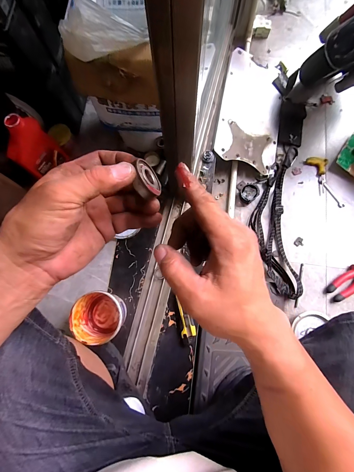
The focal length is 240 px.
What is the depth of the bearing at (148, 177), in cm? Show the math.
Endpoints: (135, 159), (157, 197)
Physical size ≈ 4.2 cm
Apparent size = sqrt((157 - 135)^2 + (197 - 159)^2) = 44 px
Depth = focal length * physical size / apparent size = 240 * 4.2 / 44 = 22.9 cm
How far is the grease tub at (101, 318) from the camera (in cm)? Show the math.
Endpoints: (68, 318), (125, 318)
Physical size ≈ 14.5 cm
Apparent size = 125 - 68 = 57 px
Depth = focal length * physical size / apparent size = 240 * 14.5 / 57 = 61.1 cm
